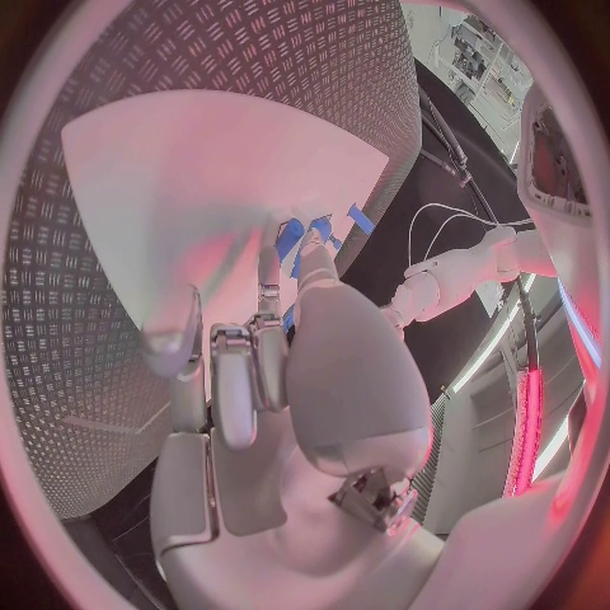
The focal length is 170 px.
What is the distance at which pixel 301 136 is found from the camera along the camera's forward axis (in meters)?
0.10

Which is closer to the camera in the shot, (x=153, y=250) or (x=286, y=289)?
(x=153, y=250)

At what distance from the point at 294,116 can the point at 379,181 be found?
0.29 meters

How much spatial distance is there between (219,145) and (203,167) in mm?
11

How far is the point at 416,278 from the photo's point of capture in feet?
1.12

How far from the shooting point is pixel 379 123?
0.15m

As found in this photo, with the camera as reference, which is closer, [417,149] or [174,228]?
[174,228]

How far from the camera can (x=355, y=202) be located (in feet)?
0.82

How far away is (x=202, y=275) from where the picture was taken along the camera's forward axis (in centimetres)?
10.9

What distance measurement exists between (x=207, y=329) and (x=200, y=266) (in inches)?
2.73

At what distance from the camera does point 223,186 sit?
3.14 inches

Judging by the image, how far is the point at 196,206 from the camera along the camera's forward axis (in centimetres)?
7.5

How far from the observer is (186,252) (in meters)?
0.09

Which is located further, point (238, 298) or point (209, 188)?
point (238, 298)

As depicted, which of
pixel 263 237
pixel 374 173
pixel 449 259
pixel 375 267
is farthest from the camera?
pixel 375 267

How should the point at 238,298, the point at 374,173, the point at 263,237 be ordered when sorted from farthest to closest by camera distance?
the point at 374,173
the point at 238,298
the point at 263,237

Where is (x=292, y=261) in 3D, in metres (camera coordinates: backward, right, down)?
(-0.177, -0.006, -0.036)

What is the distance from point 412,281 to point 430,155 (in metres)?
0.50

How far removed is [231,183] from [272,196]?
0.04 meters

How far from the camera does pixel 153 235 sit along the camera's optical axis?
63 mm

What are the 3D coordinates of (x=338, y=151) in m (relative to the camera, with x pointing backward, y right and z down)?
(-0.135, 0.038, -0.116)

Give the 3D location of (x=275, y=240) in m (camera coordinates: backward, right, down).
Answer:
(-0.134, -0.019, -0.041)
